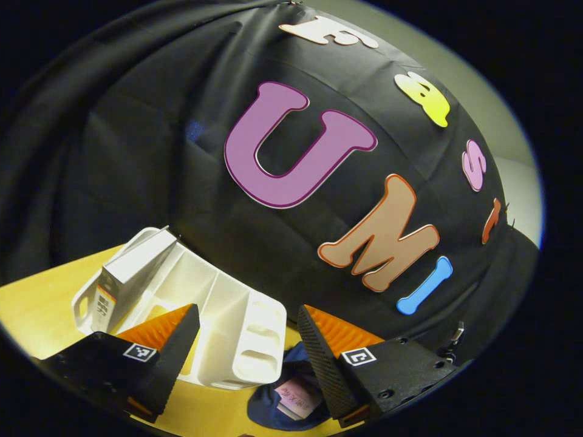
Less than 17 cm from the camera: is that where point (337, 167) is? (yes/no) no
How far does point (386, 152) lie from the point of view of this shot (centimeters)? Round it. 40
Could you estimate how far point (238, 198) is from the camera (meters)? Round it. 0.46
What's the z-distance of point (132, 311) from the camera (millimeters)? 240
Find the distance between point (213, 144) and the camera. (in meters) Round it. 0.43
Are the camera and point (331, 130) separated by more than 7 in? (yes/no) yes
